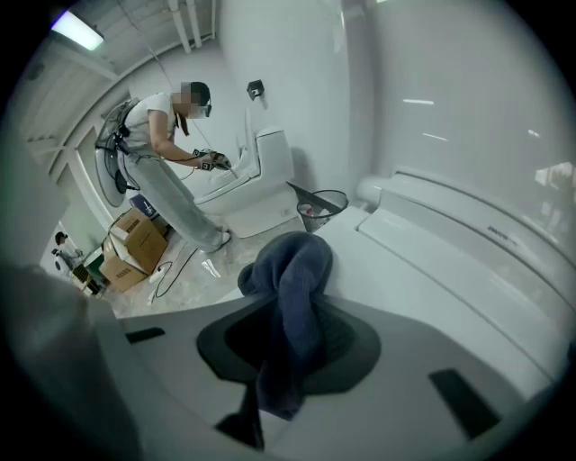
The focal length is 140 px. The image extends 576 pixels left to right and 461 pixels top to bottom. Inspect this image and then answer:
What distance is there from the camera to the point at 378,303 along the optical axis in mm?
98

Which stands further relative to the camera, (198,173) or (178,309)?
(198,173)

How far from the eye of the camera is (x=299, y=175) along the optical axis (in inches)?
42.84

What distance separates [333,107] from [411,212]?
0.565 metres

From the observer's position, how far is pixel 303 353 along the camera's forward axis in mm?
74

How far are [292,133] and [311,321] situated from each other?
3.466 ft

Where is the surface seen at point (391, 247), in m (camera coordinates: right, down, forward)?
(0.104, 0.020, 0.125)

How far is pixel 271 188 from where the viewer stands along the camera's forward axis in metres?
0.836

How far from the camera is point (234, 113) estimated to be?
1.491 metres

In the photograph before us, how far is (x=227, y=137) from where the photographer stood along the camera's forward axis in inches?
64.15

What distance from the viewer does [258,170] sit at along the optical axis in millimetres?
765

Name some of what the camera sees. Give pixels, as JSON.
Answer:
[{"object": "wire bin", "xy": [320, 206]}]

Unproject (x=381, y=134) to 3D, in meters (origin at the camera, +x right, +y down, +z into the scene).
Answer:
(0.114, -0.122, 0.138)

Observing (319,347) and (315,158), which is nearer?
(319,347)

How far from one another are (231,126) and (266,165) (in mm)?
1555

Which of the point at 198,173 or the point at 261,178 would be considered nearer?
the point at 261,178

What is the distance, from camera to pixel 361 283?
115 mm

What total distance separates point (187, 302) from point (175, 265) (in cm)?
54.4
